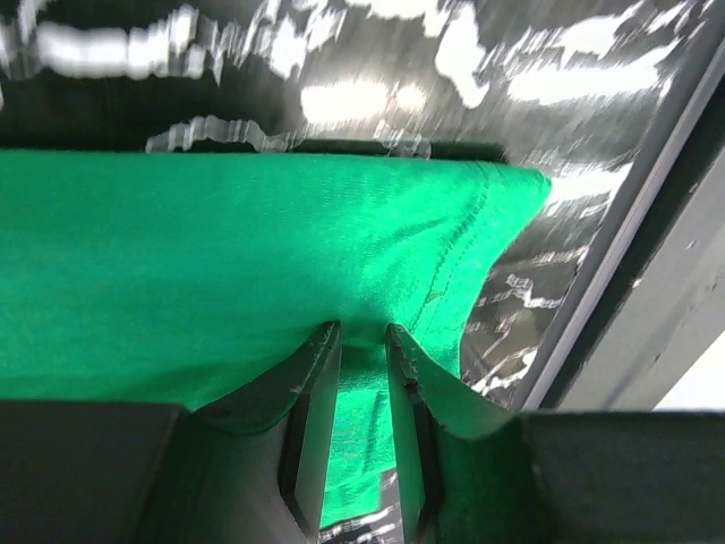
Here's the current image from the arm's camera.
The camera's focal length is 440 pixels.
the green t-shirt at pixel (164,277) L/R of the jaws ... Left.
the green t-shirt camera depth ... 0.11 m.
